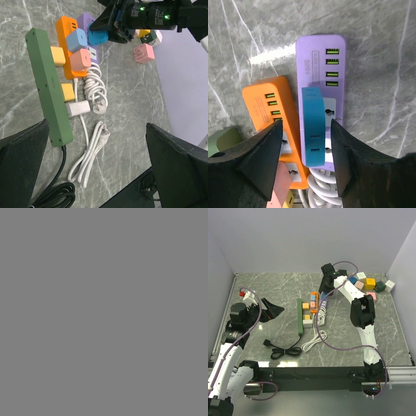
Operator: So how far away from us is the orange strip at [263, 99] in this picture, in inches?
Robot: 7.8
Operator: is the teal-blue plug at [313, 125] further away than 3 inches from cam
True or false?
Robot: true
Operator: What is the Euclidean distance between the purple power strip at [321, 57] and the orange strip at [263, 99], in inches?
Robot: 3.3
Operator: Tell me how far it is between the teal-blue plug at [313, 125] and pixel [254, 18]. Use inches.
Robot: 5.8
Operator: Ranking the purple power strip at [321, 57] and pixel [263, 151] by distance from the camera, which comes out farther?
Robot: purple power strip at [321, 57]
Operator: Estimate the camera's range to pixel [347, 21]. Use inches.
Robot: 6.8
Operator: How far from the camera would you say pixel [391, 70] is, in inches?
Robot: 7.1
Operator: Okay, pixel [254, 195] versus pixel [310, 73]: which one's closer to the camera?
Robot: pixel [254, 195]
